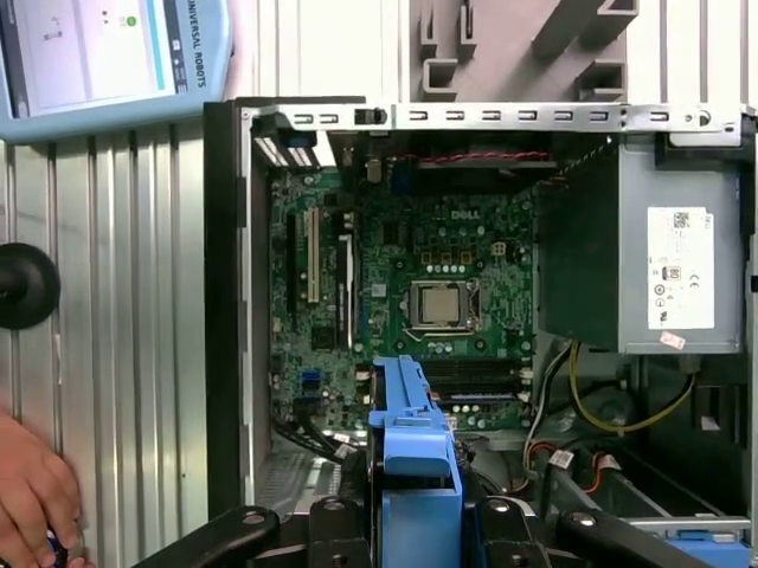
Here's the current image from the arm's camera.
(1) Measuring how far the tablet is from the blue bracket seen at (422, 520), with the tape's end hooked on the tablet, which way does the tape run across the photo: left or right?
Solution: Right.
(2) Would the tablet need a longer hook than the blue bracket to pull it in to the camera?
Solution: Yes.
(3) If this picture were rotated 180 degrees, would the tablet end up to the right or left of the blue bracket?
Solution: Right.
